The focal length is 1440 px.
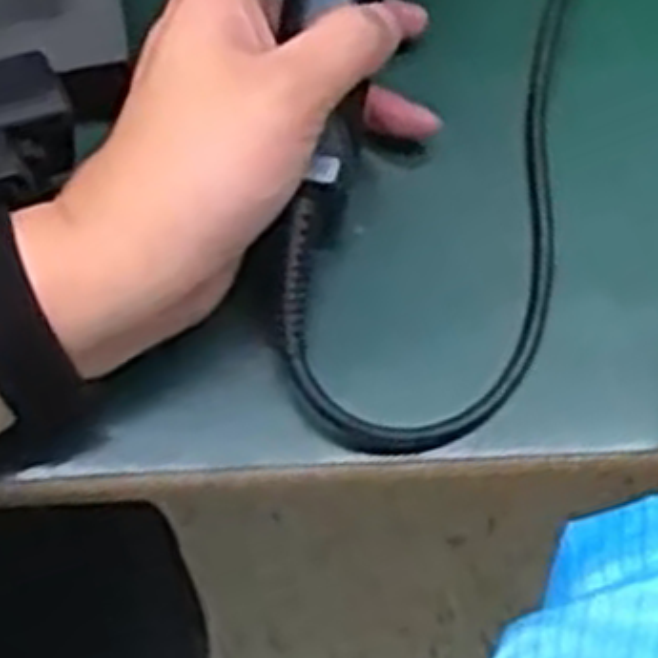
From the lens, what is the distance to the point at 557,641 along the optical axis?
1.035ft

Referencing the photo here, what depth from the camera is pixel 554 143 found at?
451 millimetres

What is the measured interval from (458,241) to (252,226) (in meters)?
0.093

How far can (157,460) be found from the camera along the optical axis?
419 millimetres

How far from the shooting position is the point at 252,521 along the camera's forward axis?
119.2cm

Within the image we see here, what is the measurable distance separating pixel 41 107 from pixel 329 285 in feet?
0.347

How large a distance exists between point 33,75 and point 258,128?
0.252 feet

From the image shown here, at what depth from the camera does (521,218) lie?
17.55 inches

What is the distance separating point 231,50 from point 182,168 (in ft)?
0.118

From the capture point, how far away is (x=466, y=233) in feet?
1.460

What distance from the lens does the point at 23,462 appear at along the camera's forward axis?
1.352ft

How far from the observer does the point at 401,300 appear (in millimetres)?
439

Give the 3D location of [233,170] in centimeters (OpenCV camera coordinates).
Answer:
(-2.4, -4.0, 36.5)

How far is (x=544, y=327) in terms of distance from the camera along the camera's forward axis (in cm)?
43.6

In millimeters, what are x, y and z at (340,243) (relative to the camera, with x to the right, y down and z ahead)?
(3, -26, 438)

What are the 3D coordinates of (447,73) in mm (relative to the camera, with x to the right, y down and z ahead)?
(38, -81, 457)
